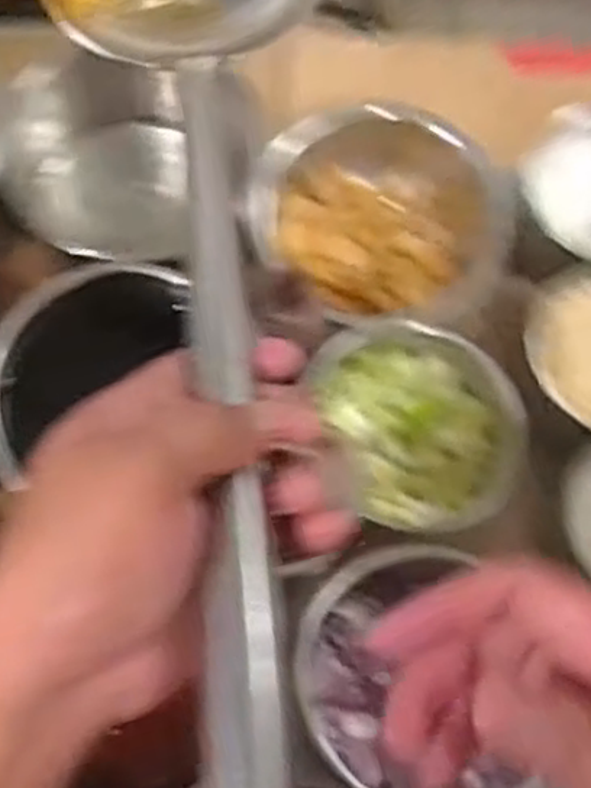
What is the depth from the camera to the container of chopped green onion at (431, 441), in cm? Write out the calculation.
Opposite edges: (320, 416), (527, 418)
Physical span across the line of sight: about 14.0 cm
Span in pixels = sqrt((527 - 320)^2 + (418 - 416)^2) = 207 px
Focal length: about 1050 px
Distance = focal length * physical span / span in pixels = 1050 * 14.0 / 207 = 71.0 cm
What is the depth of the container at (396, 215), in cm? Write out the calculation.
Opposite edges: (247, 215), (514, 215)
Physical span across the line of sight: about 19.7 cm
Span in pixels = 514 - 247 = 267 px
Distance = focal length * physical span / span in pixels = 1050 * 19.7 / 267 = 77.5 cm
